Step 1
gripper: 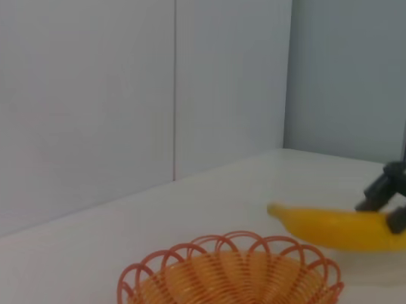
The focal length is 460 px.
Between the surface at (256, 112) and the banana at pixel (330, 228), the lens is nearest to the banana at pixel (330, 228).
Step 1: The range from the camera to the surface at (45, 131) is 51.0 centimetres.
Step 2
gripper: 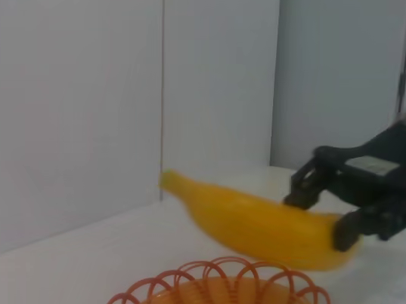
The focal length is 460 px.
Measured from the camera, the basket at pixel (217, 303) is 36.2 centimetres away.
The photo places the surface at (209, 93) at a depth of 75.6 centimetres.
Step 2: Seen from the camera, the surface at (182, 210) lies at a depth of 66.5 centimetres.
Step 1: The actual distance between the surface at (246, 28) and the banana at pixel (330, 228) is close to 48.3 centimetres.
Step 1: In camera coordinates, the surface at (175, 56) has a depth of 65.6 centimetres.
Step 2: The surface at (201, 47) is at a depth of 71.6 centimetres.
